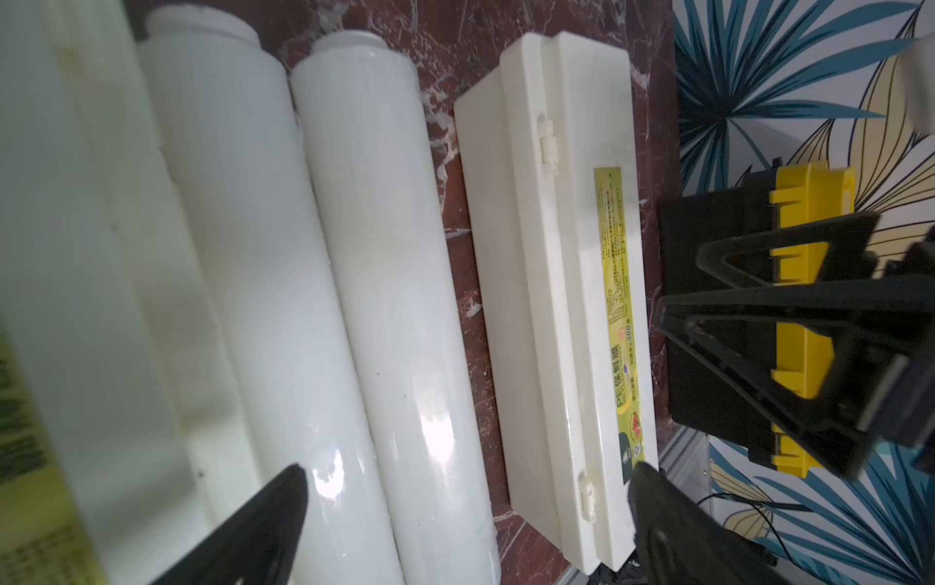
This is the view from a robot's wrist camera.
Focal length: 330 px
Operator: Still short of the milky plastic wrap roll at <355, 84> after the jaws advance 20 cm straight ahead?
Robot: No
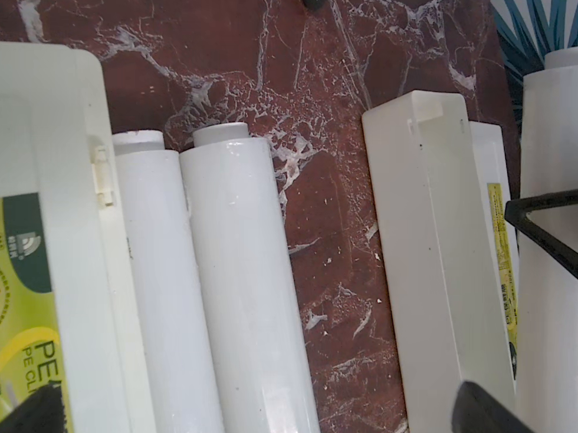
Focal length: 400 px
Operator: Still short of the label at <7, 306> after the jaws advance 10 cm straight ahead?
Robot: No
